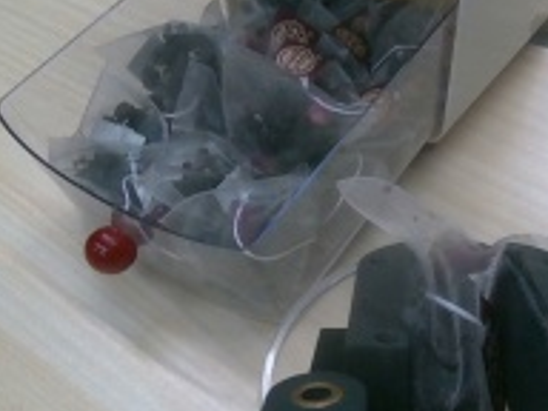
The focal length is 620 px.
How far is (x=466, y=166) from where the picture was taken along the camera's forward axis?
29.0cm

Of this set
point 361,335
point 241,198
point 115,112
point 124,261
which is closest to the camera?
point 361,335

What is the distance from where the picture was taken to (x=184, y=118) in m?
0.272

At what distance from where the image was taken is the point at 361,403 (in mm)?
67

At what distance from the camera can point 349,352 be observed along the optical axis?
0.249 ft

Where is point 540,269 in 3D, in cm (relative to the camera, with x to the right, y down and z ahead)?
(4.0, 0.9, 8.7)

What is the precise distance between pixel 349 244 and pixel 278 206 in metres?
0.070

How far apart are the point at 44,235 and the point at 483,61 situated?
20.7 centimetres

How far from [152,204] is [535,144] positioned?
18.6cm

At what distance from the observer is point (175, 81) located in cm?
27.6

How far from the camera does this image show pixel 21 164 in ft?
1.047

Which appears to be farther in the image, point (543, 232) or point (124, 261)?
point (543, 232)

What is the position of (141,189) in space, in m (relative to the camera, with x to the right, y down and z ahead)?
(-0.047, -0.005, 0.245)

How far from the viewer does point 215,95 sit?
0.267 meters

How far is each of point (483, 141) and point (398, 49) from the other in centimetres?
7.4

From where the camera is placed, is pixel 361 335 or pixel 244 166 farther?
pixel 244 166

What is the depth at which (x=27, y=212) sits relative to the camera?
0.296 m

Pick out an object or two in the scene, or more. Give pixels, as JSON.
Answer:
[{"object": "clear cup", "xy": [298, 338]}]
